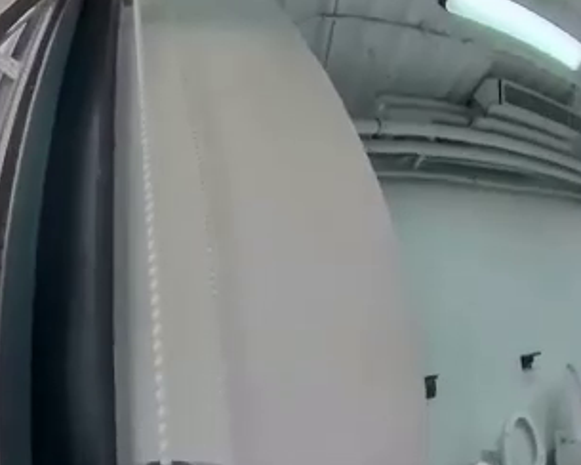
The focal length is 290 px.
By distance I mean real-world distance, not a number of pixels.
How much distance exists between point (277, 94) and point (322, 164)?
0.098m

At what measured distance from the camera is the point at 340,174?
10.73 inches

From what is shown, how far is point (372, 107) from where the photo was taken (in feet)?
7.704

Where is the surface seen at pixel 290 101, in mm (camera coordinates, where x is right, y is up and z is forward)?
(6, 132, 308)

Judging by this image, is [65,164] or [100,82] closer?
[65,164]

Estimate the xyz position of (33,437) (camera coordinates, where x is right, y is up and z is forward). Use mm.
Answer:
(-148, -119, 94)

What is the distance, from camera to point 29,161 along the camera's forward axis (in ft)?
0.497

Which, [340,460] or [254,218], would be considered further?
[254,218]

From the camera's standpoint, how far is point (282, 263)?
225mm

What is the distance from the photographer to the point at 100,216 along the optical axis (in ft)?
0.616

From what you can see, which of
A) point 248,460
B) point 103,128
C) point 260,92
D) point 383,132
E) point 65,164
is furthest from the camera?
point 383,132

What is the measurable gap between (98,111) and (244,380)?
268 millimetres

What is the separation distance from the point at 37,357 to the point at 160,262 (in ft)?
0.379

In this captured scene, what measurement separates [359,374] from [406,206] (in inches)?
103.46

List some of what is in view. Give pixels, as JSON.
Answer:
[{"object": "long ceiling light", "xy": [515, 21]}]

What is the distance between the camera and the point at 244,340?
0.193 metres

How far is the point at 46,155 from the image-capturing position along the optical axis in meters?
0.175

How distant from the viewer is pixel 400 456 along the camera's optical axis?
0.587ft
